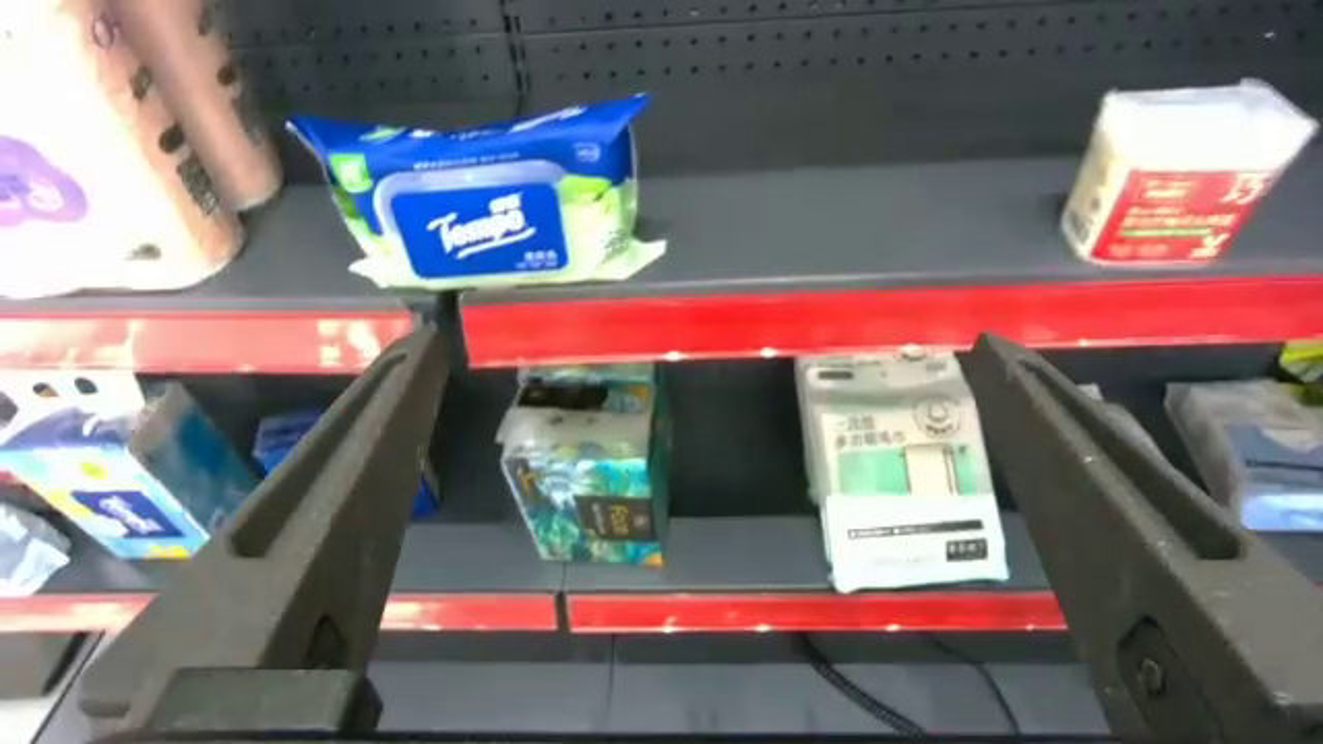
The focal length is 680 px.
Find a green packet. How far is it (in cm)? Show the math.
Pixel: (493, 205)
Edges: (336, 205), (637, 187)
Size in pixels = sqrt((637 - 336)^2 + (205 - 187)^2) = 302 px
Actual size: about 18.7 cm
Distance from the camera = focal length * actual size / size in pixels = 680 * 18.7 / 302 = 42.1 cm
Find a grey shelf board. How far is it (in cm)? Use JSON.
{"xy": [920, 224], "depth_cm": 45.1}
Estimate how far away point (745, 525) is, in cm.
76.9
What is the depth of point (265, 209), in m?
0.53
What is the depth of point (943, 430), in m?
0.72
